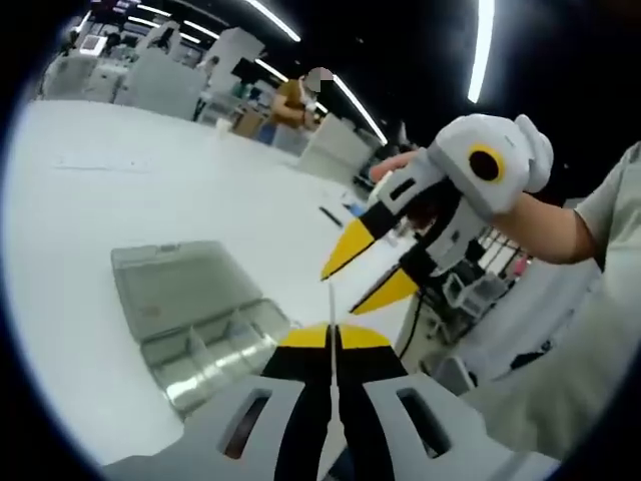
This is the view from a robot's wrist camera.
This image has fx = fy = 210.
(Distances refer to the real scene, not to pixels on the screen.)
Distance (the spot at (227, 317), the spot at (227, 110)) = 3093mm
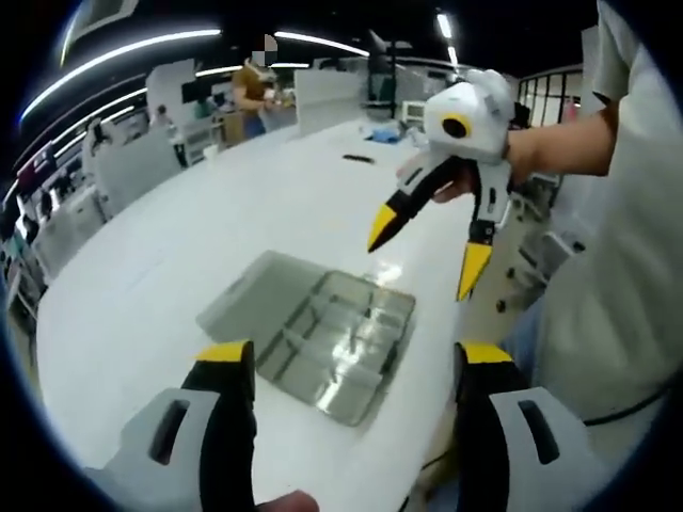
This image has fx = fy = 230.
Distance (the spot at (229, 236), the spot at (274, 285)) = 197mm
